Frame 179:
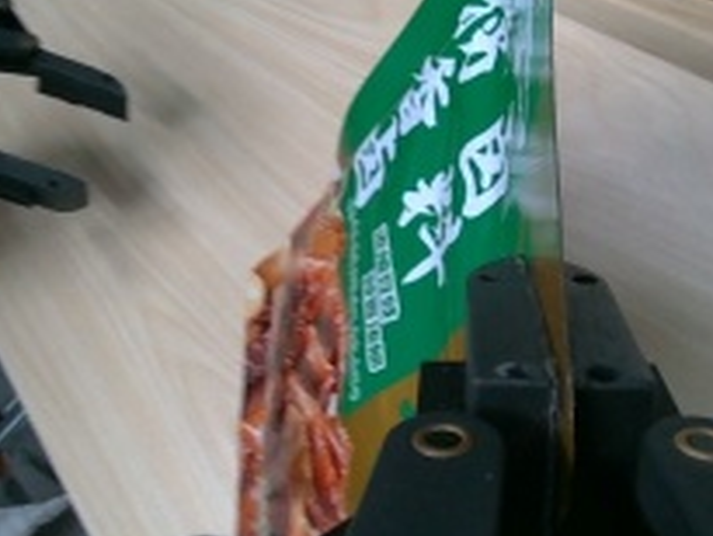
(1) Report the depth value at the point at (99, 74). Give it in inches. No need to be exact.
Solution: ~14 inches.
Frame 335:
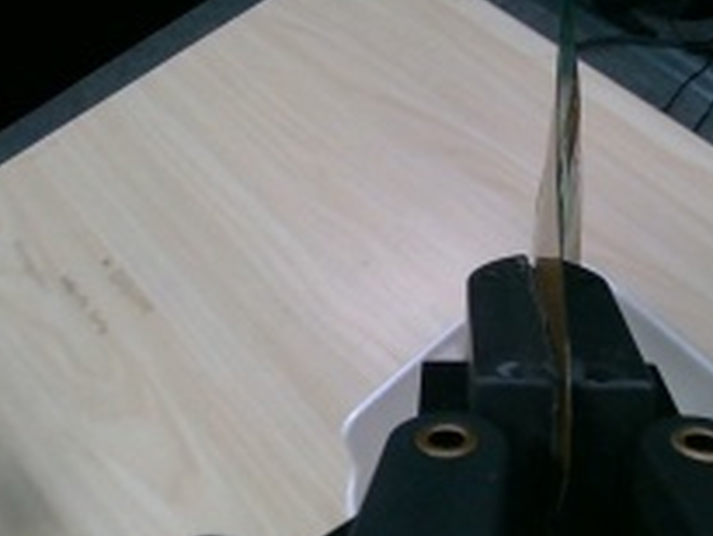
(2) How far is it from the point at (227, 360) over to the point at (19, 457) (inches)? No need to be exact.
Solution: ~5 inches.
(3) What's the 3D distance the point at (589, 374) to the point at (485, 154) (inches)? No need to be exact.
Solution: ~16 inches.
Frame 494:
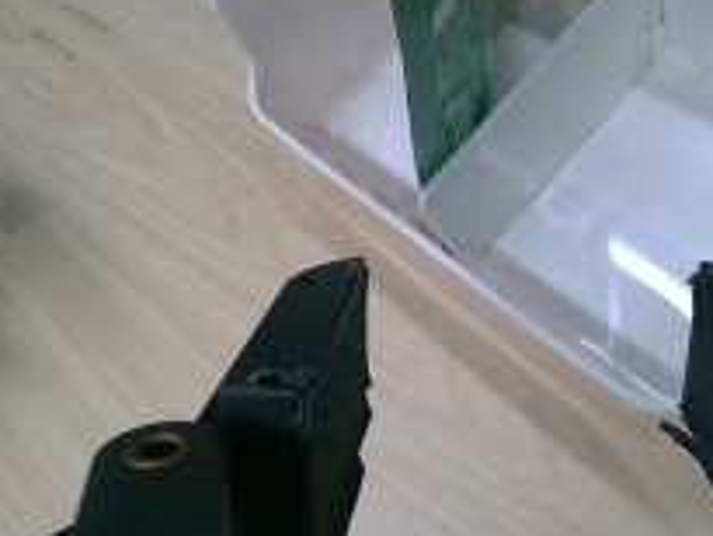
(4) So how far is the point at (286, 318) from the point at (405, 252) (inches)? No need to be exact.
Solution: ~9 inches.
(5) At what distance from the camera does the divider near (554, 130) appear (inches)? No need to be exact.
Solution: ~11 inches.
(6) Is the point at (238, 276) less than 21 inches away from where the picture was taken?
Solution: Yes.
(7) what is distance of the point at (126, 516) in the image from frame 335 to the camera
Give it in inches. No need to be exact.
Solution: ~15 inches.
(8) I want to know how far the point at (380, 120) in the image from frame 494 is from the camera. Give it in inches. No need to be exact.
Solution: ~14 inches.
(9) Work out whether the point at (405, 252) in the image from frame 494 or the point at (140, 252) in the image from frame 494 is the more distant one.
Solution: The point at (140, 252) in the image from frame 494.
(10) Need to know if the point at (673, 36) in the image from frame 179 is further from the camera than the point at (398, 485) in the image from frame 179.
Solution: Yes.
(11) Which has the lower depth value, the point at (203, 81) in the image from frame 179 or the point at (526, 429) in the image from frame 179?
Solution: The point at (526, 429) in the image from frame 179.
